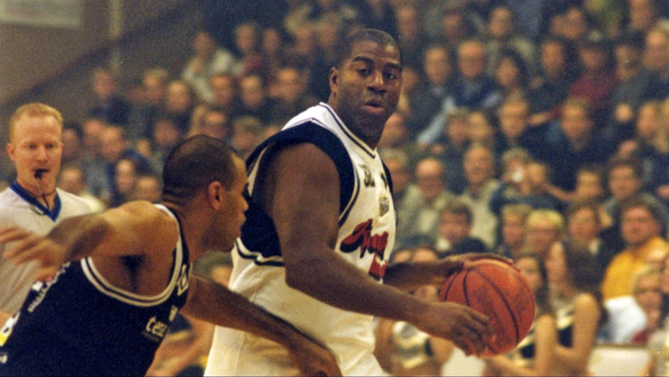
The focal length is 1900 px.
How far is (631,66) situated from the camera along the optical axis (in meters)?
13.6

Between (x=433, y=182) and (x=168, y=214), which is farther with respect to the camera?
(x=433, y=182)

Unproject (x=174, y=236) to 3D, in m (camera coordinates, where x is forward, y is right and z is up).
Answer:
(5.51, -0.47, -0.14)

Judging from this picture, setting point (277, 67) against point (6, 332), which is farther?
point (277, 67)

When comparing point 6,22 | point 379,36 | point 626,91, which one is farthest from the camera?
point 6,22

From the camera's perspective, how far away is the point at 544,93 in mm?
14133

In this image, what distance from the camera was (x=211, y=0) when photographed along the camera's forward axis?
19.6 m

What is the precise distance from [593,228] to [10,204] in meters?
4.98

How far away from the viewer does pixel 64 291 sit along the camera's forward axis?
5437mm

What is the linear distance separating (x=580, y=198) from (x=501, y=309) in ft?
19.0

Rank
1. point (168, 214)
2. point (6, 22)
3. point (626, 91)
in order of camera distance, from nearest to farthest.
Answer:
point (168, 214)
point (626, 91)
point (6, 22)

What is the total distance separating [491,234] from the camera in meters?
13.0

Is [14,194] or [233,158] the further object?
[14,194]

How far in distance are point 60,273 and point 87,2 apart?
1561cm

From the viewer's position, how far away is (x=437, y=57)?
600 inches

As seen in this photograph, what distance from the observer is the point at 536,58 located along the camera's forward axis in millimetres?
14656

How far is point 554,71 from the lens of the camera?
14.3m

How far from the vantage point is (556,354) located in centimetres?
1115

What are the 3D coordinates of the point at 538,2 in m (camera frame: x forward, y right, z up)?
(15.34, 1.65, 1.50)

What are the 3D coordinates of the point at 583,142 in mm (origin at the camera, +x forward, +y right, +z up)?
(13250, 1733, 319)

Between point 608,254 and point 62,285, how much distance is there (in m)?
6.91

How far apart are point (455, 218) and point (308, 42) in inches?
177

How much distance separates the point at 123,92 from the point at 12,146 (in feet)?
35.0
